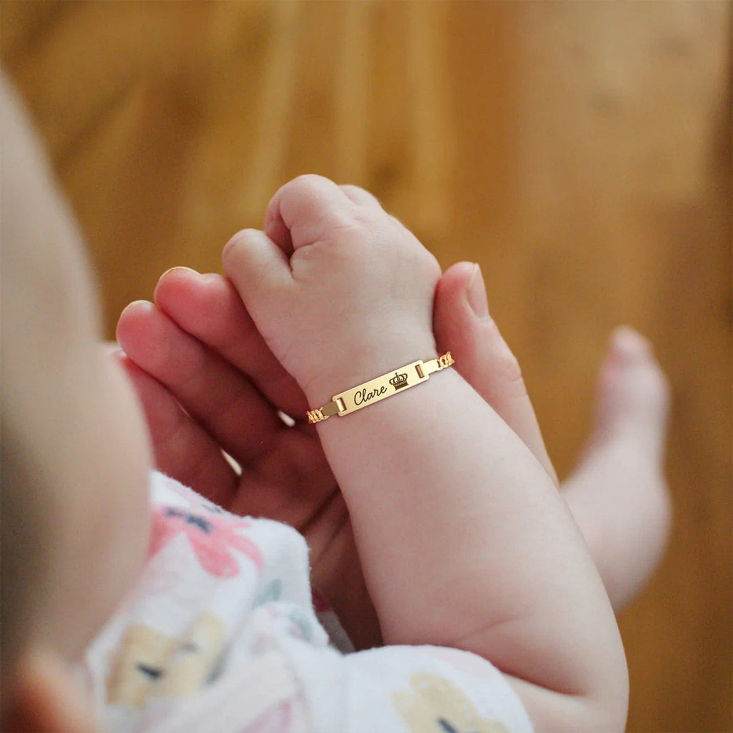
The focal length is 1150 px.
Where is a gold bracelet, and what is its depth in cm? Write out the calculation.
Pixel: (379, 387)
Edges: (308, 418), (452, 357)
Size in the image = √((452 − 308)² + (418 − 357)²) = 156 px
Actual size ≈ 4.0 cm
Distance = focal length × actual size / size in the image = 1150 × 4.0 / 156 = 29.5 cm
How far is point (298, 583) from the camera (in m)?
0.27
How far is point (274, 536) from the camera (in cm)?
26.7
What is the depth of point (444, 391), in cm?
29.4
